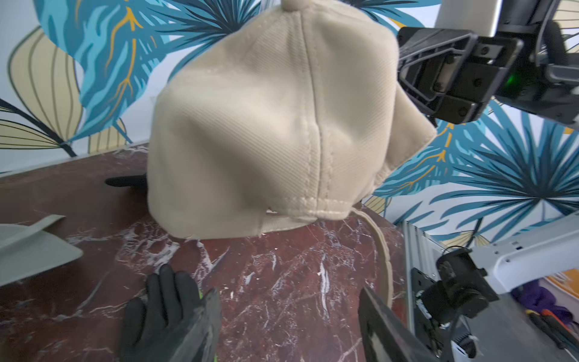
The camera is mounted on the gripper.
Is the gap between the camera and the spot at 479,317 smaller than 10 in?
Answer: no
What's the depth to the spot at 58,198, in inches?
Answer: 13.1 in
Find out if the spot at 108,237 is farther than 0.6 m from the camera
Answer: no
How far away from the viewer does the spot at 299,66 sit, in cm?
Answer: 10.5 cm
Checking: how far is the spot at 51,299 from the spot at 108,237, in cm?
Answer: 9.0 cm
